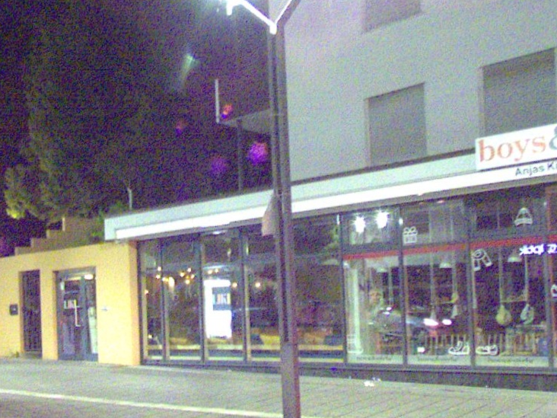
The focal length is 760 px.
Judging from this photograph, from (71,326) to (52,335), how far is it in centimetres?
68

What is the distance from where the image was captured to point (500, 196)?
1238cm

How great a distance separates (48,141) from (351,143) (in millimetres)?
15676

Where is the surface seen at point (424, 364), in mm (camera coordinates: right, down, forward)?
(2301, 2448, 12823)

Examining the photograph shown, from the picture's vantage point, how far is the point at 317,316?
17.6 meters

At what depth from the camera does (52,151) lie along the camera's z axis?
29.7 meters

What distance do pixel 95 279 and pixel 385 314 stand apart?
8.41m

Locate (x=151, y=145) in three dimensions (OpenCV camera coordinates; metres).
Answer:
(-4.38, -2.15, 26.21)

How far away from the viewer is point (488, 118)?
16.3 meters

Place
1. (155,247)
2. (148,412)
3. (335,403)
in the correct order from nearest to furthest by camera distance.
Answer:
(148,412)
(335,403)
(155,247)

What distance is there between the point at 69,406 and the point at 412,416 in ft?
15.0

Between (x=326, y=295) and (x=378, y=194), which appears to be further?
(x=326, y=295)

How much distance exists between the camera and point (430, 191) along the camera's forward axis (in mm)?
12400

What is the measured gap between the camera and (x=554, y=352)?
468 inches

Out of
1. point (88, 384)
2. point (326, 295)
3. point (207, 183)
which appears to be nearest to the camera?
point (88, 384)

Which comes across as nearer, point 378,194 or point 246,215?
point 378,194

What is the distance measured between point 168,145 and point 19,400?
15.0m

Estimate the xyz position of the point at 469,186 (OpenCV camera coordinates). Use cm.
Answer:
(275, -29, 1218)

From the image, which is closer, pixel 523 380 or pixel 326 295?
pixel 523 380

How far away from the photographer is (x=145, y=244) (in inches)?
666

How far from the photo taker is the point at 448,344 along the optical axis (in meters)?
15.3

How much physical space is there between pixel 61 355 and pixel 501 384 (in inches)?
404

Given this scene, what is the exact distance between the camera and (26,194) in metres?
33.2
